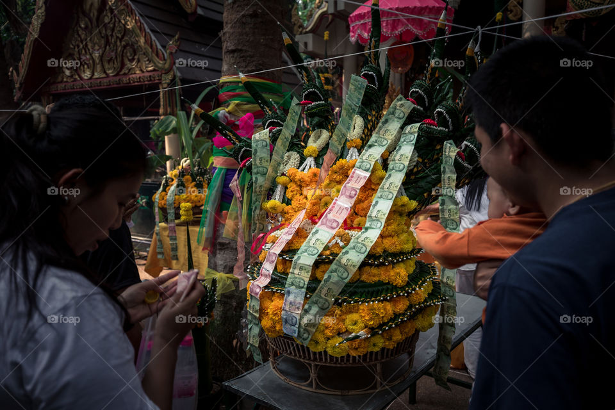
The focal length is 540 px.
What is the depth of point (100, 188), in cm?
121.2
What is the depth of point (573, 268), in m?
1.018
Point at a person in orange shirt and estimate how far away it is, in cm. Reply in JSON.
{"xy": [483, 237], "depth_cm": 153.5}
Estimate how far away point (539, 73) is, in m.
1.102
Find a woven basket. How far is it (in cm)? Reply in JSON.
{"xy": [341, 367], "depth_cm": 194.6}
